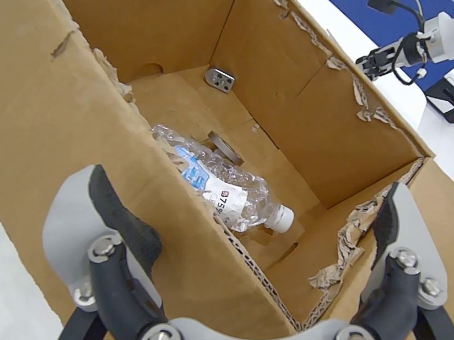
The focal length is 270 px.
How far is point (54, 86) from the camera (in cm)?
13.9
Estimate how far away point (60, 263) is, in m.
0.076
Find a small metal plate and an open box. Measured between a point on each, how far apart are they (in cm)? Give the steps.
Small metal plate: at (219, 80), depth ≈ 38.3 cm
Open box: at (25, 96), depth ≈ 14.3 cm
Gap across the image ≈ 12.0 cm
Depth gap = 38.3 - 14.3 = 24.0 cm
Distance = sqrt(gap across the image^2 + depth gap^2) = sqrt(12.0^2 + 24.0^2) = 26.8 cm
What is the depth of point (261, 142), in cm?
38.3
